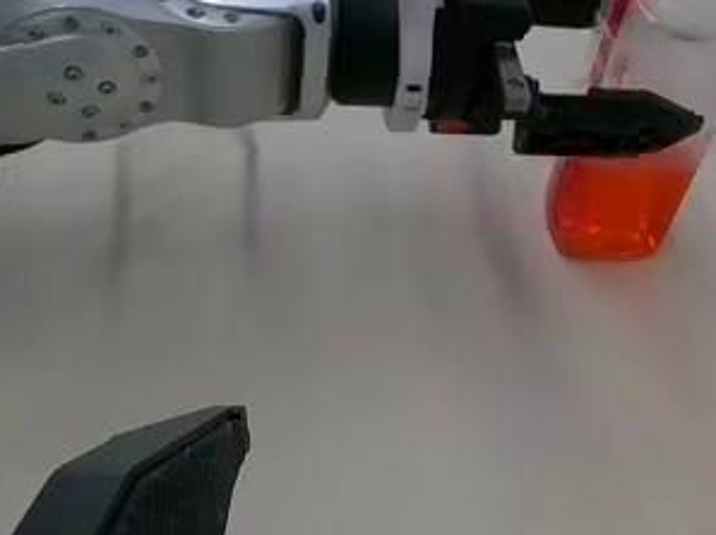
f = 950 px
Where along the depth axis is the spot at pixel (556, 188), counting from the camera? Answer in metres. 0.43 metres
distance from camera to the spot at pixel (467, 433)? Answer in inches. 15 inches
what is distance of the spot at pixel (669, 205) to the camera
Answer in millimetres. 422 millimetres
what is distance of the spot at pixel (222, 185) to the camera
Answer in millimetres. 455 millimetres
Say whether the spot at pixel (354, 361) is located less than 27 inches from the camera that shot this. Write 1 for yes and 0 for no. 1
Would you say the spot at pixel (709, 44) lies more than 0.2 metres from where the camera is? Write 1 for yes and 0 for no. 1
